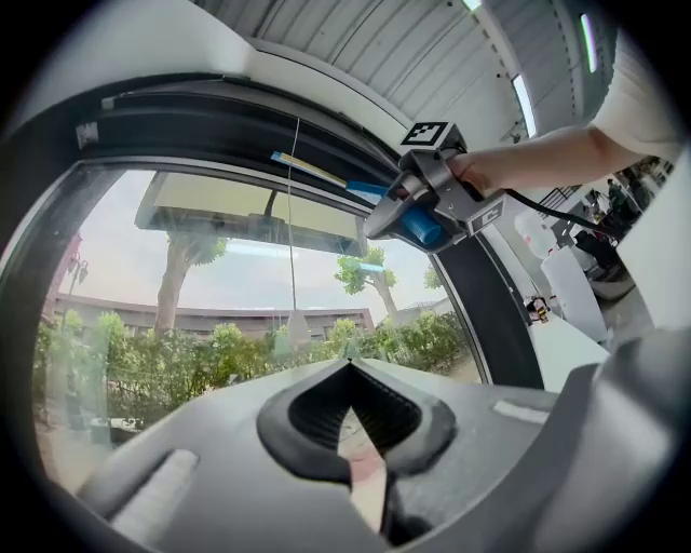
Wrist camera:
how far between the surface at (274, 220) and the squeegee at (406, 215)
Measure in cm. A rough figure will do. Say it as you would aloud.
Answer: Twenty-one centimetres.
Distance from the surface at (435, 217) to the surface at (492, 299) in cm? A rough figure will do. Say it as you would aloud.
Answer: Thirty centimetres.
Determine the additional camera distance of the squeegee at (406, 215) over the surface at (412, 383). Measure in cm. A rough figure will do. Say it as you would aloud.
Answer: Fourteen centimetres.
